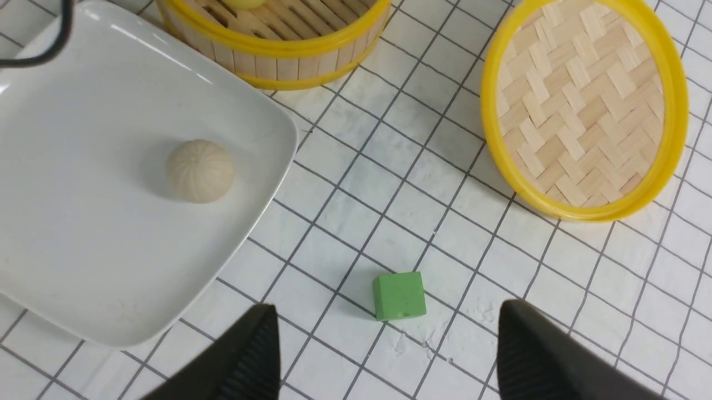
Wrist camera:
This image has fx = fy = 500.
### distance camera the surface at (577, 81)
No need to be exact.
48 centimeters

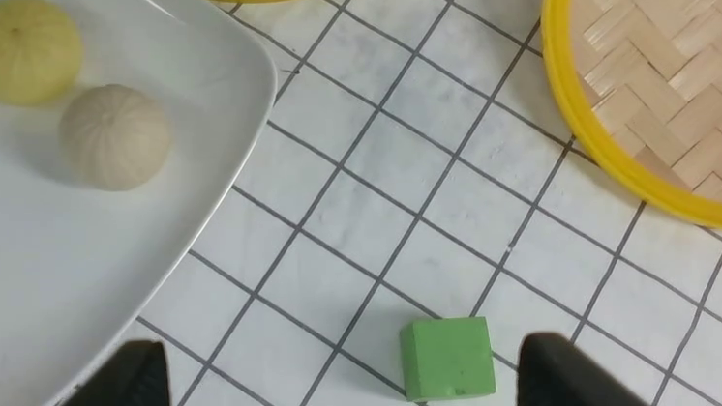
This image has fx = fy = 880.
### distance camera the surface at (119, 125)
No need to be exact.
40 centimeters

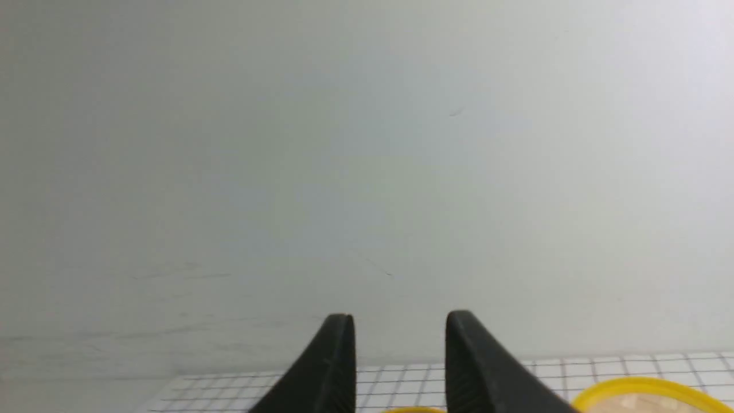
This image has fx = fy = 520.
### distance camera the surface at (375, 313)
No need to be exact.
102 centimeters

